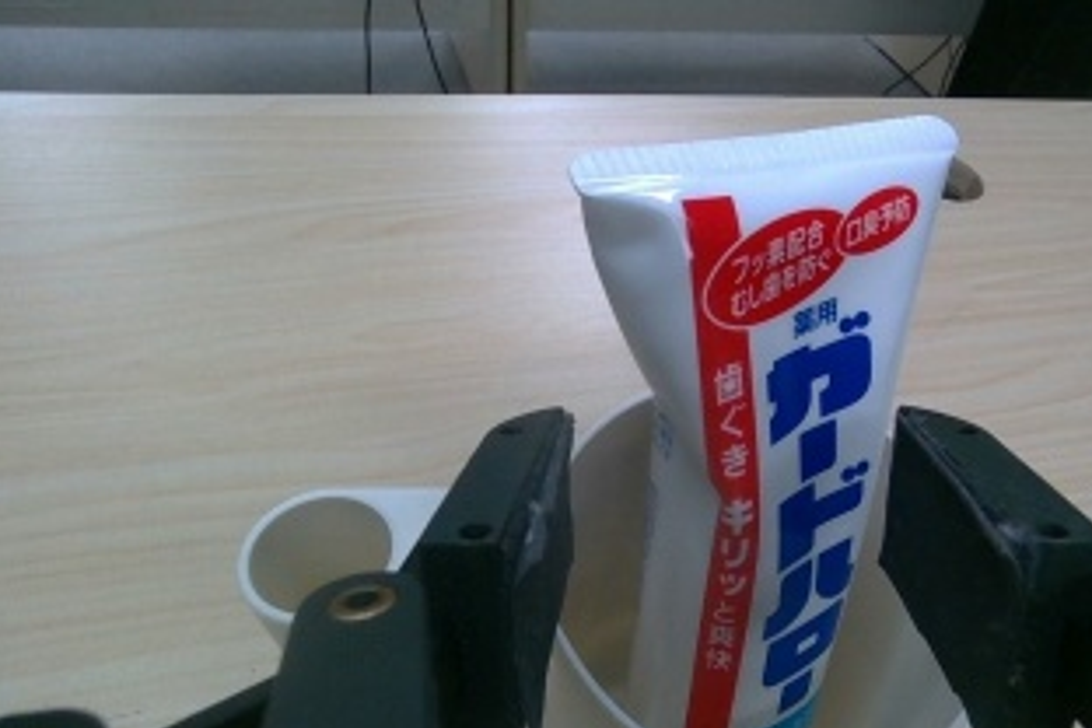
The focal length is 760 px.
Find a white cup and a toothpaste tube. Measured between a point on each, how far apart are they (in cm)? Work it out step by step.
White cup: pixel (330, 533), depth ≈ 11.8 cm
Toothpaste tube: pixel (757, 236), depth ≈ 9.5 cm
Gap in the image plane ≈ 7.5 cm
Depth gap = 11.8 - 9.5 = 2.3 cm
Total distance = sqrt(gap in the image plane^2 + depth gap^2) = sqrt(7.5^2 + 2.3^2) = 7.8 cm
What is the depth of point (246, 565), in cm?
10.6
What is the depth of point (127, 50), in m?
1.134
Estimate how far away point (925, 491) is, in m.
0.090
